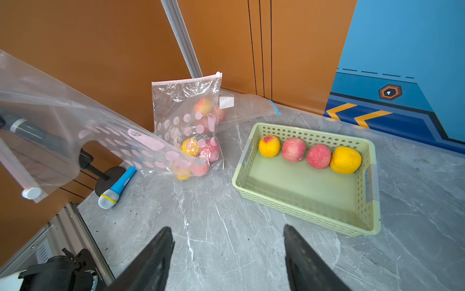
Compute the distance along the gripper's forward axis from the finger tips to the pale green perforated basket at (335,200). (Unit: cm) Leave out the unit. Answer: 24.2
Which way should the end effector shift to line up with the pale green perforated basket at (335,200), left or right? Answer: right
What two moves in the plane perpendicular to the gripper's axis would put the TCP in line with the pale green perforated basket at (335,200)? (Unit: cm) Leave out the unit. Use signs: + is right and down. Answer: 26.5, 21.4
